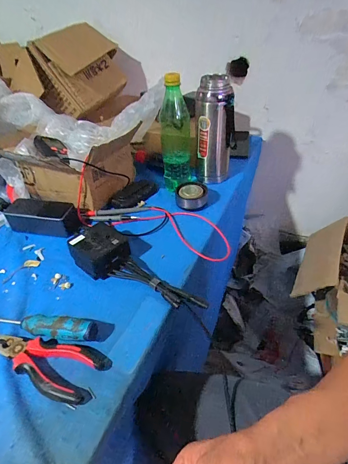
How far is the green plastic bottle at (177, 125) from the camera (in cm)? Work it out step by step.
Edge pixels: (169, 72), (174, 192)
Actual span ≈ 25.5 cm
Apparent span = √((174 − 169)² + (192 − 72)²) = 120 px
Focal length ≈ 300 px
Depth = focal length × actual span / apparent span = 300 × 25.5 / 120 = 63.8 cm
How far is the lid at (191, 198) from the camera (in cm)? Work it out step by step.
Edge pixels: (175, 196), (207, 196)
Actual span ≈ 6.9 cm
Apparent span = 207 − 175 = 32 px
Depth = focal length × actual span / apparent span = 300 × 6.9 / 32 = 64.7 cm
